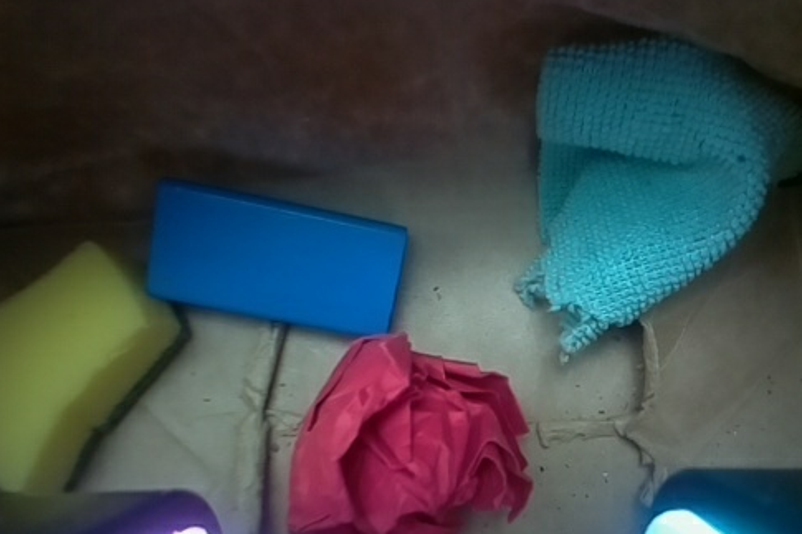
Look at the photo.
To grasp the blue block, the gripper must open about 1.1 inches.
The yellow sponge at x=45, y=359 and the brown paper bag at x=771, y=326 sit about 7.3 inches from each other.
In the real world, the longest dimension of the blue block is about 2.4 inches.
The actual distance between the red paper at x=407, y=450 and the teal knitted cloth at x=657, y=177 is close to 3.4 inches.
